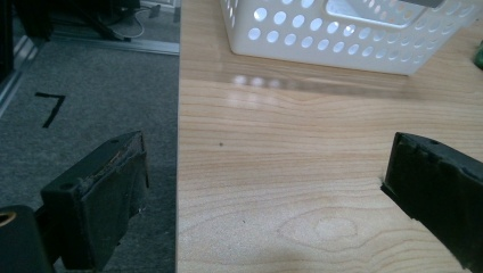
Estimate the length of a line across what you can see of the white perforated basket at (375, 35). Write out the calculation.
True size ≈ 19.6 cm
Edge pixels: (228, 37), (450, 37)
Size in the image = 450 - 228 = 222 px
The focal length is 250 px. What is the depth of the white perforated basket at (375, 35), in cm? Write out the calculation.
Depth = focal length × true size / size in the image = 250 × 19.6 / 222 = 22.1 cm
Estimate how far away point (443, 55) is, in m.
0.32
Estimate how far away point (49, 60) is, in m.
1.02
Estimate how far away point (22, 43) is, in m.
1.00
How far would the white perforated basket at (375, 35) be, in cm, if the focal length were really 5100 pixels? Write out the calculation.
Depth = focal length × true size / size in the image = 5100 × 19.6 / 222 = 450.3 cm
